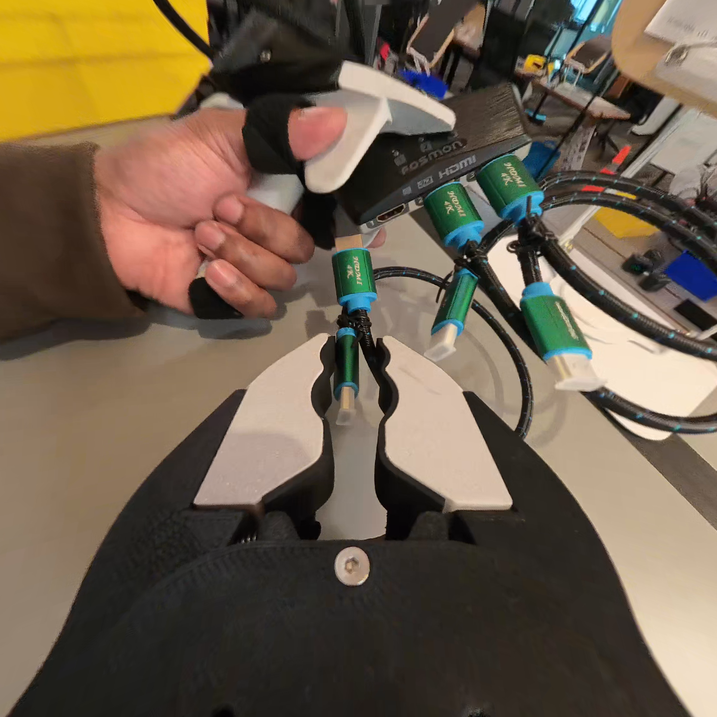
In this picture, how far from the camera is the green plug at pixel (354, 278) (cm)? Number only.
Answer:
14.4
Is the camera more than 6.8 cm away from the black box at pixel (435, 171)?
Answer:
yes
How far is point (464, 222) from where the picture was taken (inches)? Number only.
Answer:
5.3
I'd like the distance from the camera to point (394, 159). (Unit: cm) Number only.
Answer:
14.8
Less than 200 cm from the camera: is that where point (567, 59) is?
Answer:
no
